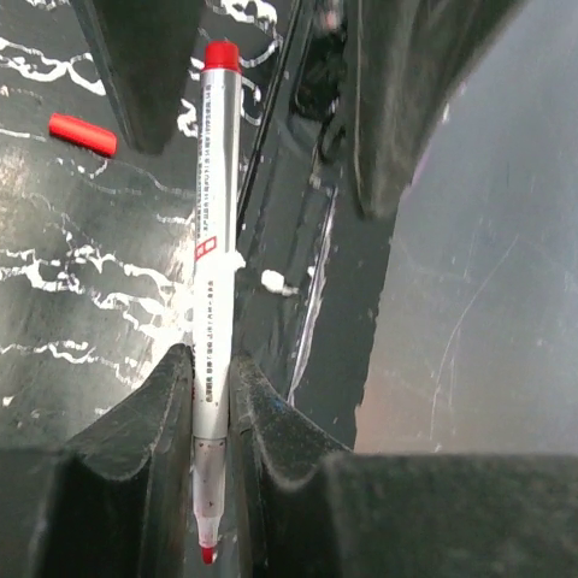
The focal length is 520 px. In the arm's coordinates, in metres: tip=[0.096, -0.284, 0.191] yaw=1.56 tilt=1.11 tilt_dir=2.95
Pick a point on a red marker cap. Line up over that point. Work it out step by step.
Red marker cap: pixel (69, 127)
Where the gripper would land: (114, 379)
Offset right in the picture ≈ -0.037 m
Offset up in the picture ≈ 0.153 m
Picture right, in the arm's axes = (cos(yaw), sin(yaw)) = (cos(1.56), sin(1.56)) = (0.011, 1.000)
Picture up, in the arm's axes = (-sin(yaw), cos(yaw)) = (-1.000, 0.011)
Move = offset right × picture right + offset up × picture up = -0.037 × (0.011, 1.000) + 0.153 × (-1.000, 0.011) = (-0.153, -0.035) m
Target = tip + move = (0.096, -0.284) + (-0.153, -0.035) = (-0.057, -0.319) m
Distance to move = √((-0.153)² + (-0.035)²) = 0.157 m
Lined up before moving (within 0.02 m)? 0.157 ≥ 0.02, so no
